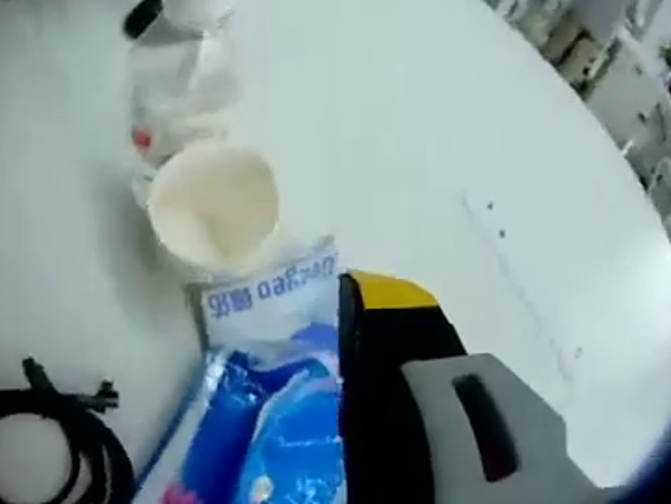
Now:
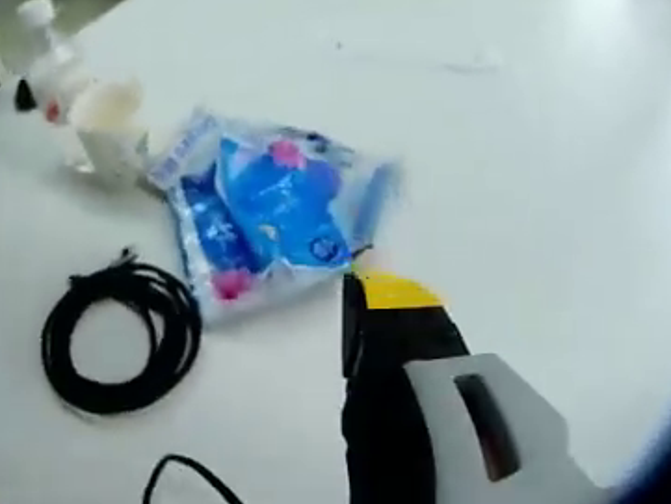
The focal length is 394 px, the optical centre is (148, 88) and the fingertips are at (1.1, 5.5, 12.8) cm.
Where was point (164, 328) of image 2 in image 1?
[87, 486]
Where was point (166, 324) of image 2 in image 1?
[91, 484]
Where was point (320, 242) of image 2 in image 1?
out of view
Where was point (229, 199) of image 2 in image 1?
[259, 435]
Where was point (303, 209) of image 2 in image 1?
out of view
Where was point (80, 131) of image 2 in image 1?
[158, 200]
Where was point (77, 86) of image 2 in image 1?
[191, 133]
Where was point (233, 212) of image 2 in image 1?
[249, 450]
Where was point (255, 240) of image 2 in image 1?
[238, 493]
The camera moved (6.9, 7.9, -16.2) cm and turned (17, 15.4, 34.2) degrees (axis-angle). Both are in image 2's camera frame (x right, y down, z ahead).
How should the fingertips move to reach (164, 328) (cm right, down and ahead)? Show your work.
Match in image 1: (87, 486)
Lens distortion: too large to triangulate
Estimated depth ~ 22.0 cm
Right of the camera ~ 1.0 cm
Down from the camera ~ 15.4 cm
From the fingertips = (right, down, depth) - fingertips = (1.0, 15.4, 22.0) - (1.1, 5.5, 12.8) = (-0.1, 9.9, 9.2) cm
Between the fingers? no
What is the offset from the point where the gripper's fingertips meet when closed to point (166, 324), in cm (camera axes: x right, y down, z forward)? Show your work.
Match in image 1: (91, 484)
Lens distortion: too large to triangulate
Estimated depth ~ 22.2 cm
Right of the camera ~ 1.1 cm
Down from the camera ~ 15.2 cm
From the fingertips = (right, down, depth) - fingertips = (1.1, 15.2, 22.2) - (1.1, 5.5, 12.8) = (0.0, 9.7, 9.4) cm
Between the fingers? no
